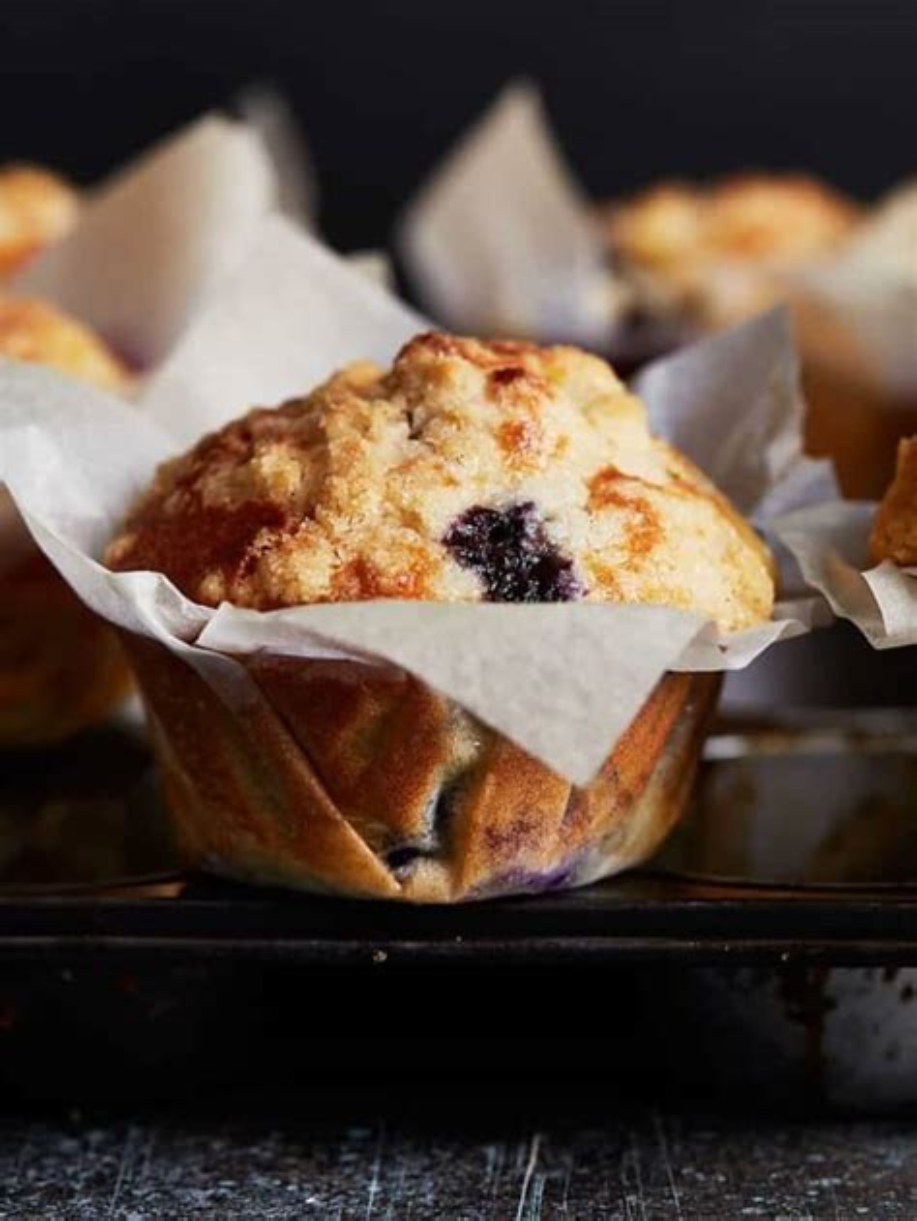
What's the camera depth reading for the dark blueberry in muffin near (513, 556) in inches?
13.7 in
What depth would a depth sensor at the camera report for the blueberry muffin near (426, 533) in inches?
13.7 in
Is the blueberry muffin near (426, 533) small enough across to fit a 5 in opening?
yes
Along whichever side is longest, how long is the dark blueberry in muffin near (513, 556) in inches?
0.7 in
